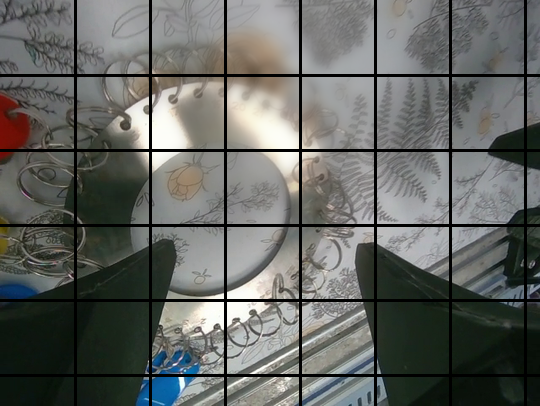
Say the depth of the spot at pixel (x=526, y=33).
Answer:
229 millimeters
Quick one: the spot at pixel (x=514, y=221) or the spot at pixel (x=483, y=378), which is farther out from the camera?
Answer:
The spot at pixel (x=514, y=221)
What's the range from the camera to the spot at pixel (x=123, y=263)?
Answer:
111 millimeters
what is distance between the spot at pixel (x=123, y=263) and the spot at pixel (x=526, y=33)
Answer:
294 millimeters
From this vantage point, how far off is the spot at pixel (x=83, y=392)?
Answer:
79 millimeters
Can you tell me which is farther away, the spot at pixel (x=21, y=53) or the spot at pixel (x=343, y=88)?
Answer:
The spot at pixel (x=343, y=88)
